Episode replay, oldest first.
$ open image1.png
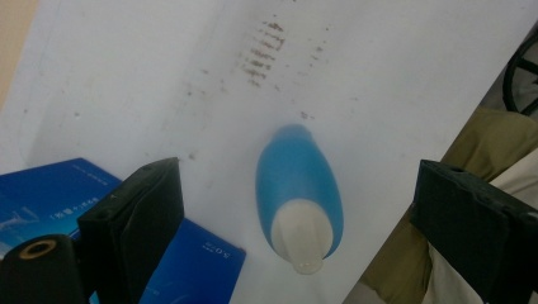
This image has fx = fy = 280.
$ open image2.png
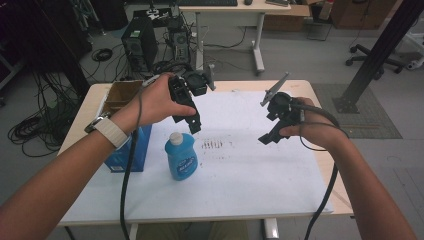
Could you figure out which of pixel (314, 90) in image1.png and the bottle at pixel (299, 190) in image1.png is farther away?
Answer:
pixel (314, 90) in image1.png
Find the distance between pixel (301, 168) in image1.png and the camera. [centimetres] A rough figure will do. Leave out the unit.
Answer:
17
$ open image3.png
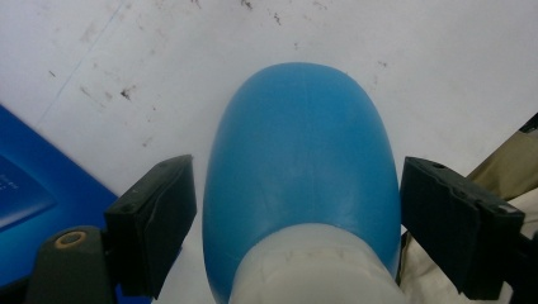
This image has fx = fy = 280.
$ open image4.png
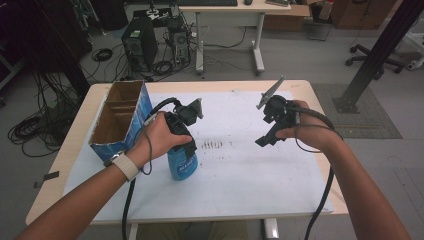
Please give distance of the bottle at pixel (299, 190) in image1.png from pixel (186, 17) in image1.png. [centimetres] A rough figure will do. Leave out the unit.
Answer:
26
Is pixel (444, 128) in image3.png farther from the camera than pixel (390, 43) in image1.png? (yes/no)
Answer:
No
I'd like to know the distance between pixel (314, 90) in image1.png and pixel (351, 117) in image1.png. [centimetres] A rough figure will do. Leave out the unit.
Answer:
5
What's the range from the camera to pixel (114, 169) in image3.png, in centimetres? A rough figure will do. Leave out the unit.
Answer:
23
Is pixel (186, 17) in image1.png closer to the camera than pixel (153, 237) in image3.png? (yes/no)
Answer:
No
